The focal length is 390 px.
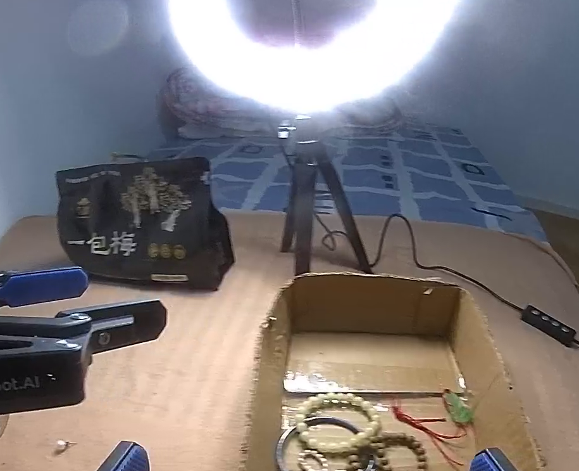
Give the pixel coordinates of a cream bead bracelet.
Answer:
(339, 419)

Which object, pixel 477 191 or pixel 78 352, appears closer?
pixel 78 352

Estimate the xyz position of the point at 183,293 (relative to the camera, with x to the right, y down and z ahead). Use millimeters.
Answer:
(-124, 64, 441)

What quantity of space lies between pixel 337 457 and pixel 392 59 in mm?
326

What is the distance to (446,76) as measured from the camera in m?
1.432

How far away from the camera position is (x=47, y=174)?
0.746 m

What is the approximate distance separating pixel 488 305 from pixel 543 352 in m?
0.089

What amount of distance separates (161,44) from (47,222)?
2.521 ft

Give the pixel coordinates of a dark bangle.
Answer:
(286, 448)

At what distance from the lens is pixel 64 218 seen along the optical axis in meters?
0.465

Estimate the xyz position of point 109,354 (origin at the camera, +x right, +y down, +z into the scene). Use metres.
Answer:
(-0.185, 0.112, 0.352)

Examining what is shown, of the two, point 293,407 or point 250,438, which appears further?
point 293,407

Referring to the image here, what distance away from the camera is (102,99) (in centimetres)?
90.6

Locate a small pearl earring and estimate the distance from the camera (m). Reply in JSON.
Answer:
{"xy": [61, 446], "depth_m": 0.250}

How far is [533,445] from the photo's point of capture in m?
0.179

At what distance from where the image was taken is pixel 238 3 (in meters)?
0.345

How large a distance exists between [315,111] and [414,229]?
0.891ft

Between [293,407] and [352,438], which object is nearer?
[352,438]

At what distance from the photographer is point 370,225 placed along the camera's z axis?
1.917 feet

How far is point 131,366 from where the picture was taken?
0.337m

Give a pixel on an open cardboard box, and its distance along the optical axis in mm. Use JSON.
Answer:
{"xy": [266, 373], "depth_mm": 263}
